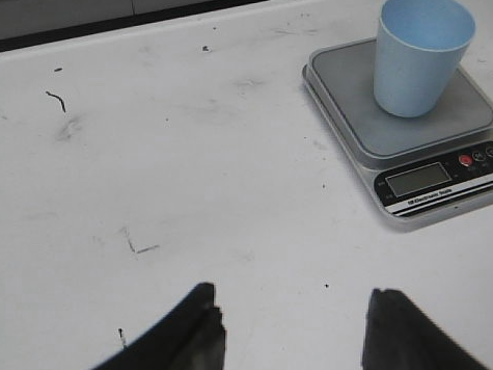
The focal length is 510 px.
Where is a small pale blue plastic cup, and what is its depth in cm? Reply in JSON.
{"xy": [425, 27], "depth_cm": 43.4}
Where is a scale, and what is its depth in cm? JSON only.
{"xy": [436, 165], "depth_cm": 44.1}
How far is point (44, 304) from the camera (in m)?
0.369
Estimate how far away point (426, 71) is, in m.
0.396
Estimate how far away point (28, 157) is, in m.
0.444
